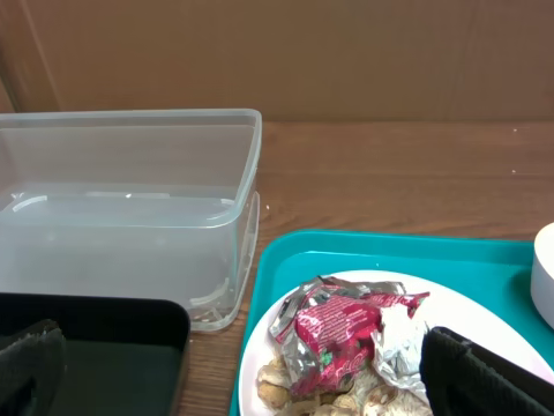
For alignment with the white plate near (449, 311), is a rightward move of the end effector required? yes
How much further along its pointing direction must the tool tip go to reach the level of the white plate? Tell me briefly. Approx. 0.139 m.
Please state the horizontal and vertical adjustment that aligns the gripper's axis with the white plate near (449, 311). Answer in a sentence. Go 0.149 m to the right and 0.113 m down.
